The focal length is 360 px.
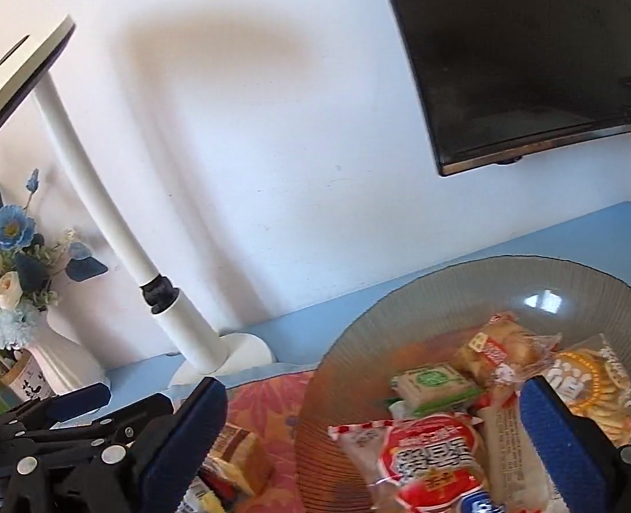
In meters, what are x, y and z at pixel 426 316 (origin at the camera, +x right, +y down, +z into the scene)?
(0.096, 0.053, 0.298)

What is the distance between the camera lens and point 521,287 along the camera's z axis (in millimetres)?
261

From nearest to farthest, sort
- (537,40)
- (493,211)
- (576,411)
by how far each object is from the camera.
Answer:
1. (576,411)
2. (537,40)
3. (493,211)

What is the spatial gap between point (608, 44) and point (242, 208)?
16.00 inches

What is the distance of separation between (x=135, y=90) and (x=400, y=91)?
0.915 ft

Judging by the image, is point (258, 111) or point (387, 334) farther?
point (258, 111)

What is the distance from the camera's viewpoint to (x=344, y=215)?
40.0 cm

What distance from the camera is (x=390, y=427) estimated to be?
0.192m

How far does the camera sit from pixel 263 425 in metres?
0.310

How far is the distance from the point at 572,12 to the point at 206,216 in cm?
41.7

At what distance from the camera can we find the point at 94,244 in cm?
41.2

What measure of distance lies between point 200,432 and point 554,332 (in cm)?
26.9

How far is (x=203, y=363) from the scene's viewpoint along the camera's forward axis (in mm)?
399

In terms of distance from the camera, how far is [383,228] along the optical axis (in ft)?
1.342

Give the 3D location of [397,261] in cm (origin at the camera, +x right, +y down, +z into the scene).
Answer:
(10.0, 0.6, 43.2)

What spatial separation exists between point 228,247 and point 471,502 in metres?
0.362

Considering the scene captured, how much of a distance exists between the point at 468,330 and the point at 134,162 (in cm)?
39.1

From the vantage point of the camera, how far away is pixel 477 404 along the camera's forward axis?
0.224 m

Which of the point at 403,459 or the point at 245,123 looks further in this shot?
the point at 245,123

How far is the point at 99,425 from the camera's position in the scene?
139 mm

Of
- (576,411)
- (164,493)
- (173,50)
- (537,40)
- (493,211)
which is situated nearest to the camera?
(164,493)

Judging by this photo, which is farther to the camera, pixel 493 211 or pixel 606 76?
pixel 493 211

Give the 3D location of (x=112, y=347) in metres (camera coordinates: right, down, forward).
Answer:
(-0.343, 0.141, 0.510)
